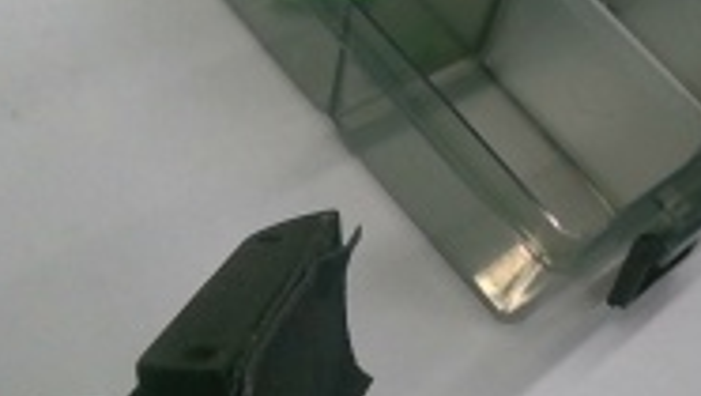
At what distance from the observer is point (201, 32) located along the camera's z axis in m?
0.206

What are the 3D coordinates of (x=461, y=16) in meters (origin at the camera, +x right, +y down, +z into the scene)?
(0.026, -0.042, 0.191)

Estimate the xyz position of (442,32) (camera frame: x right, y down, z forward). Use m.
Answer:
(0.022, -0.038, 0.192)

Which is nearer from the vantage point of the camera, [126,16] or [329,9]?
[329,9]

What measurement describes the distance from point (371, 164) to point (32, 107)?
0.071 m

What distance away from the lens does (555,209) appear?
7.61 inches

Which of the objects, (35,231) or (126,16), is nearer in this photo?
(35,231)

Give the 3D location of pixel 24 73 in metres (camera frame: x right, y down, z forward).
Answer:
(-0.067, -0.026, 0.192)

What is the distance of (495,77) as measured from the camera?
0.210 meters

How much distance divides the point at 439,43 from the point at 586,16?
0.118 ft

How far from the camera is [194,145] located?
0.189 meters

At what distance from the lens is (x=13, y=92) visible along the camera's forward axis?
19.0 cm

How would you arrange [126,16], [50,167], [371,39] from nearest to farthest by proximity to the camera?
[371,39], [50,167], [126,16]

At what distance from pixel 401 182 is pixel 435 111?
0.031 metres

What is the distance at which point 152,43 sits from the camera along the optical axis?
20.3cm

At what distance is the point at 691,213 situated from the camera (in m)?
0.157

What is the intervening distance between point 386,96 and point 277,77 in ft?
0.160

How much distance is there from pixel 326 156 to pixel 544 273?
6.1cm

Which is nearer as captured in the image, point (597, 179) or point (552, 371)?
point (552, 371)

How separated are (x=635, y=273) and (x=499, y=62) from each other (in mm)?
69

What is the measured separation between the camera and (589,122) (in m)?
0.190

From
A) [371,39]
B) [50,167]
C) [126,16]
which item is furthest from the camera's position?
[126,16]

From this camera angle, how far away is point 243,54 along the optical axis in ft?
0.672
